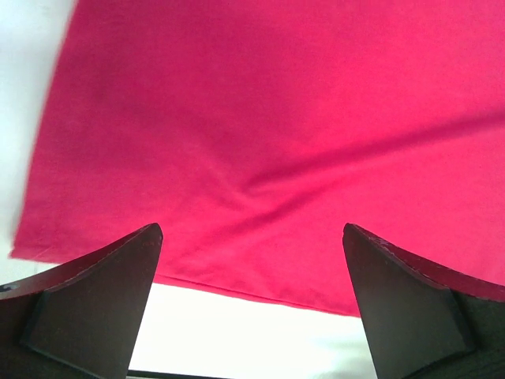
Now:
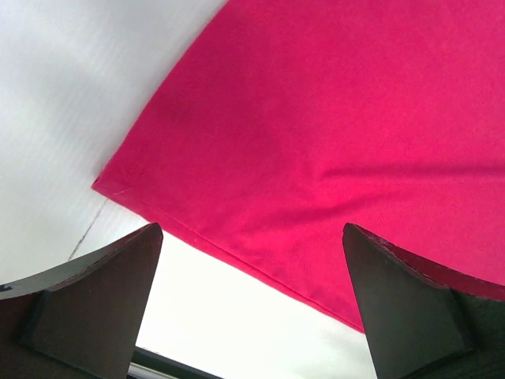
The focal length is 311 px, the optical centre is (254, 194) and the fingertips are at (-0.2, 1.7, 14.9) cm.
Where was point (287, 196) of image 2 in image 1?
[218, 212]
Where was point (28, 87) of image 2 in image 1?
out of view
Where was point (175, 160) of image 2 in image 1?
[85, 210]
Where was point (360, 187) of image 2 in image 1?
[295, 185]
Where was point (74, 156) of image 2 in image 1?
out of view
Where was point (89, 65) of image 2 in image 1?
out of view
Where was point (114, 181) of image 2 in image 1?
[27, 247]
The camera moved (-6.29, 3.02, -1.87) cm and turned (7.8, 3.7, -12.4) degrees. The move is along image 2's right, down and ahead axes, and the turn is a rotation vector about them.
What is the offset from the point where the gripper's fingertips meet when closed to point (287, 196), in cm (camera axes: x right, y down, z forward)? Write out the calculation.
In image 1: (218, 212)
Lens distortion: small
With the camera's turn undone = (218, 212) rotated by (-7.8, -3.7, 12.4) degrees = (189, 245)
Shift in x = 189 - 287 = -98 px
Pixels from centre = 189 - 254 = -65 px
Depth = (focal length * move right - pixels from centre * move ahead) / shift = (311 * (-6.29) - (-65) * (-1.87)) / (-98) = (-1956.19 - 121.55) / (-98) = -2077.74 / (-98) = 21.2 cm
Right of the camera = (x - centre x) * depth / focal length = (287 - 254) * 21.2 / 311 = 2.2 cm
Down from the camera = (y - centre y) * depth / focal length = (196 - 194) * 21.2 / 311 = 0.1 cm
From the fingertips = (right, down, depth) - fingertips = (2.2, 0.1, 21.2) - (-0.2, 1.7, 14.9) = (2.4, -1.6, 6.3) cm
Between the fingers? no
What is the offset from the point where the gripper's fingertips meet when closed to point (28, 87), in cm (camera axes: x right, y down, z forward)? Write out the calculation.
In image 1: out of view, so can't triangulate
Depth by eye: about 16.2 cm
Right of the camera: about -12.0 cm
Down from the camera: about -5.7 cm
From the fingertips = (right, down, depth) - fingertips = (-12.0, -5.7, 16.2) - (-0.2, 1.7, 14.9) = (-11.8, -7.4, 1.3) cm
Between the fingers? no
